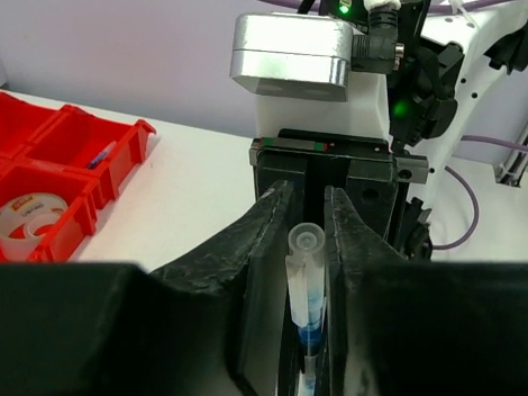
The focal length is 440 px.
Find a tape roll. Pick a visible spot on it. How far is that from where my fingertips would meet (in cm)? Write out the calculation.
Where the fingertips would meet: at (306, 195), depth ≈ 14.9 cm
Tape roll: at (21, 223), depth ≈ 57.6 cm
Ahead = object depth - fingertip depth = 57.6 - 14.9 = 42.7 cm
Right of the fingertips ≈ -39.4 cm
Down from the fingertips ≈ 8.6 cm
Distance = sqrt(ahead^2 + right^2 + down^2) = sqrt(42.7^2 + (-39.4)^2 + 8.6^2) = 58.7 cm
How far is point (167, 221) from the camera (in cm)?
64.4
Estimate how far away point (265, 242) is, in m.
0.095
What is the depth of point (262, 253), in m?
0.088
